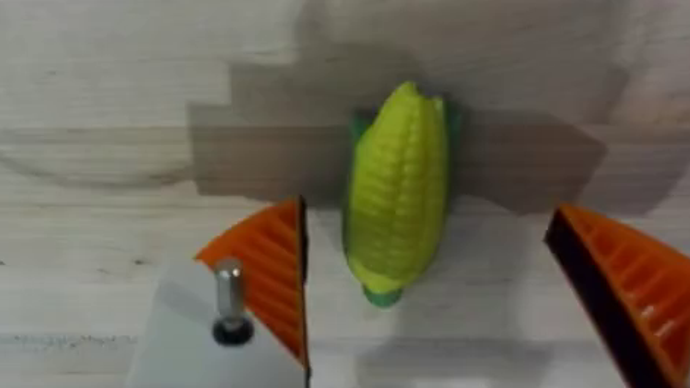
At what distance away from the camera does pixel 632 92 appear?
182 millimetres

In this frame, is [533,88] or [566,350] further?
[566,350]

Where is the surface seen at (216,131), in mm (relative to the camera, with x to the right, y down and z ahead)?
(-46, -22, 186)

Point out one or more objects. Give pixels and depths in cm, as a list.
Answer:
- yellow cob (397, 189): 16.7 cm

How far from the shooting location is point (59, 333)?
0.275m

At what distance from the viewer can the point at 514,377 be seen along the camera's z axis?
310 mm

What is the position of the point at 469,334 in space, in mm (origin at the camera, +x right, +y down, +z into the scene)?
(64, 72, 279)

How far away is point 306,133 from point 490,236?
92mm

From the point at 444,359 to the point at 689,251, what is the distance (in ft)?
0.415

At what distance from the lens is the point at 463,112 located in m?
0.184

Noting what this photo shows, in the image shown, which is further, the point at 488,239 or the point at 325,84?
the point at 488,239

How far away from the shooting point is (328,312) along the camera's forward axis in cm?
26.5

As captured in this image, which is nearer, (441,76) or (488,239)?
(441,76)

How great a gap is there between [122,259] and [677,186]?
0.228 metres

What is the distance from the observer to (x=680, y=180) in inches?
8.23

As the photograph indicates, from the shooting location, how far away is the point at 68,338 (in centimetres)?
27.9

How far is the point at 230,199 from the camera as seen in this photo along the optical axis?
0.209 metres

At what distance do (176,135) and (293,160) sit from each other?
43mm
